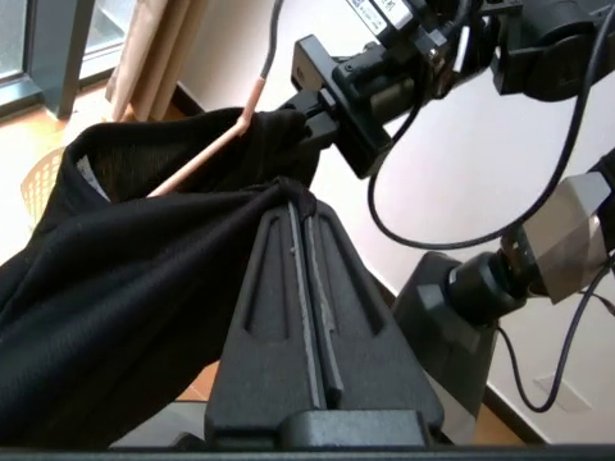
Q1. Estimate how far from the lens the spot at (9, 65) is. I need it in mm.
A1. 1258 millimetres

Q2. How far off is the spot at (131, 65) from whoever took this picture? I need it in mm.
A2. 1316 millimetres

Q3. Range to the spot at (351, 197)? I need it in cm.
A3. 162.6 centimetres

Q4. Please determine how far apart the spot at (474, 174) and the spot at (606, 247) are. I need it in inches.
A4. 37.5 inches

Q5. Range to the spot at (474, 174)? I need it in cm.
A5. 136.6 centimetres

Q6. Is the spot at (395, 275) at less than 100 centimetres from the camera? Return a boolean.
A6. false

